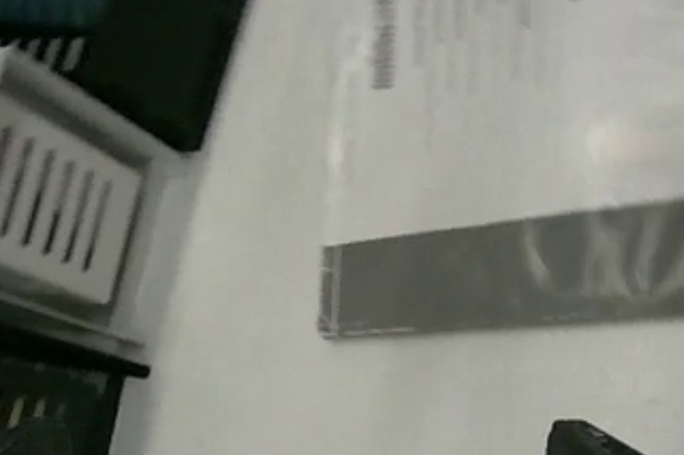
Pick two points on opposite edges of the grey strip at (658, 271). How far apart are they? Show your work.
Physical size: about 4.5 cm
Edge pixels: (651, 206), (664, 316)
Size in pixels = sqrt((664 - 651)^2 + (316 - 206)^2) = 111 px
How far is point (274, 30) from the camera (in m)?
0.449
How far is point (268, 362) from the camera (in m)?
0.401
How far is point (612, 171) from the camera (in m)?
0.338
